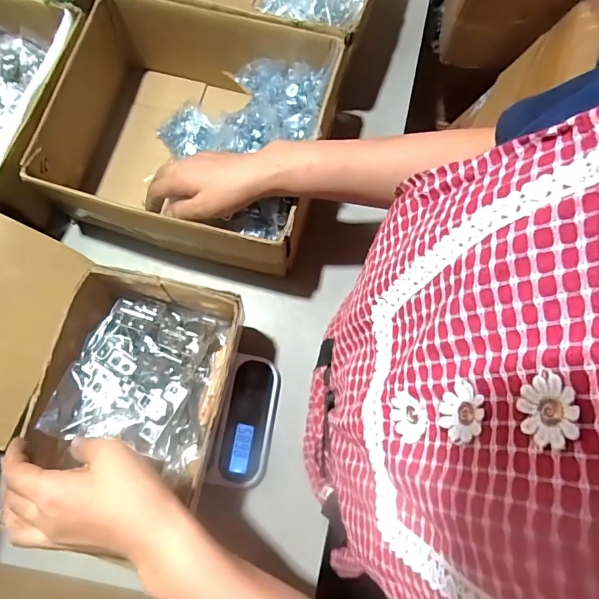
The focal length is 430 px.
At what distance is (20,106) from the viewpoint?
0.547m

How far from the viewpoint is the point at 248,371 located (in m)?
0.506

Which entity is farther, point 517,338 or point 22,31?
point 22,31

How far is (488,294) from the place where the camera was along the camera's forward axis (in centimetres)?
21.4

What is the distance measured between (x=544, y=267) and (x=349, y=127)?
475 mm

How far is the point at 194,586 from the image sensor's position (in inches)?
10.79

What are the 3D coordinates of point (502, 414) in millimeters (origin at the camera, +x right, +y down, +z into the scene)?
(88, 51, 203)

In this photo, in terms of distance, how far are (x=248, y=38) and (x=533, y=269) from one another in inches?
18.53

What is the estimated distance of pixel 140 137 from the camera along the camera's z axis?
0.589m

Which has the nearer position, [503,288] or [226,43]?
[503,288]

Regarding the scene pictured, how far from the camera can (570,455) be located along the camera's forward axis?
175mm

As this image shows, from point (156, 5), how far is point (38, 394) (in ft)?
1.513

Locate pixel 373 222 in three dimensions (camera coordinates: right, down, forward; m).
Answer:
(0.092, -0.098, 0.567)

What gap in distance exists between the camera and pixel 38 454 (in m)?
0.431

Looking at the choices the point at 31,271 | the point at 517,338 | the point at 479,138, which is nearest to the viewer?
the point at 517,338

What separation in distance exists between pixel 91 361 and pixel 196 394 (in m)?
0.114

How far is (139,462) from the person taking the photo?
31.1 cm

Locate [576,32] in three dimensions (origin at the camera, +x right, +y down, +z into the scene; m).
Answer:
(0.308, -0.301, 0.523)

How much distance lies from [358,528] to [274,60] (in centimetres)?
51.5

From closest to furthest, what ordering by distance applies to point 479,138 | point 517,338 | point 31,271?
point 517,338
point 479,138
point 31,271

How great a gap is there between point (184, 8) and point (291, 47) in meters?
0.134

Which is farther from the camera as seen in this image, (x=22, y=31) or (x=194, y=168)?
(x=22, y=31)

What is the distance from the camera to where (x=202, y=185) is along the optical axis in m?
0.417
